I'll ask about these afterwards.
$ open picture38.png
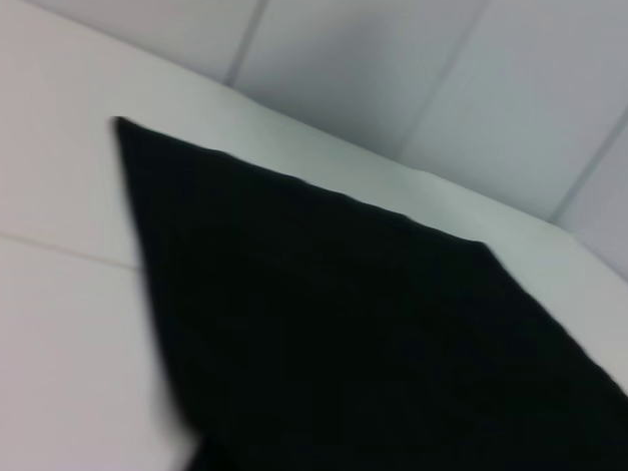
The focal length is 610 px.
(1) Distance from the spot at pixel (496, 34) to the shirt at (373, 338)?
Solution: That's roughly 0.735 m.
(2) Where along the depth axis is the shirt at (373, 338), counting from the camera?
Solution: That's 0.473 m.
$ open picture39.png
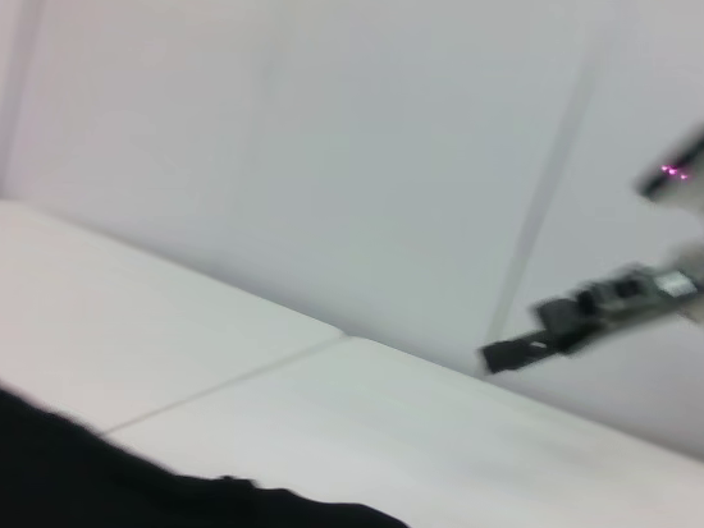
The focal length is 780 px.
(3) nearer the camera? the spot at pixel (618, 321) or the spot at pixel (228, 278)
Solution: The spot at pixel (618, 321), I think.
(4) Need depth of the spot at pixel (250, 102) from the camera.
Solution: About 1.002 m.
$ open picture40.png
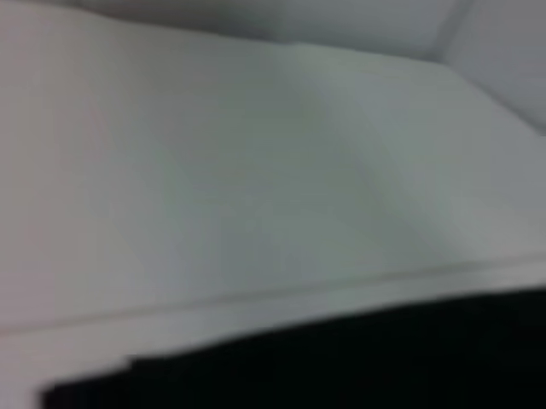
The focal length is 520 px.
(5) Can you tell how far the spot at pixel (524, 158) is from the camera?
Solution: 0.820 m from the camera.
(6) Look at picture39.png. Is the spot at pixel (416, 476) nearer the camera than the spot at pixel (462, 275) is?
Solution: yes
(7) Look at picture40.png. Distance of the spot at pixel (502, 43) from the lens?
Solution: Looks like 1.026 m.
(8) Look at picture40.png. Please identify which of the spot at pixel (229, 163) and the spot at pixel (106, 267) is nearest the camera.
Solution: The spot at pixel (106, 267), I think.
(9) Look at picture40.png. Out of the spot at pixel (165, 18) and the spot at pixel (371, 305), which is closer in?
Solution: Going with the spot at pixel (371, 305).
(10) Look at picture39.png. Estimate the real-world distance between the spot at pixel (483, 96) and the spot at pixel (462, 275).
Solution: Straight line: 0.205 m.
